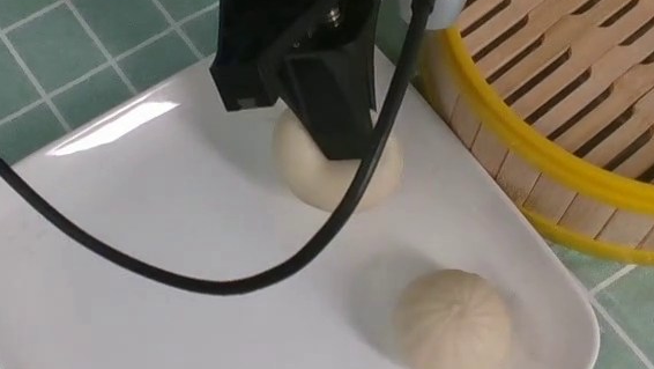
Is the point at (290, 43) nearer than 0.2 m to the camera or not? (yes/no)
No
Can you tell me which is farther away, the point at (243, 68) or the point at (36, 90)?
The point at (36, 90) is the more distant one.
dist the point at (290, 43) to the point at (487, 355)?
Straight line: 0.17 m.
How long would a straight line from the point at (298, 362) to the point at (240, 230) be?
About 0.07 m.
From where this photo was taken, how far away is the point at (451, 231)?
Roughly 0.52 m.
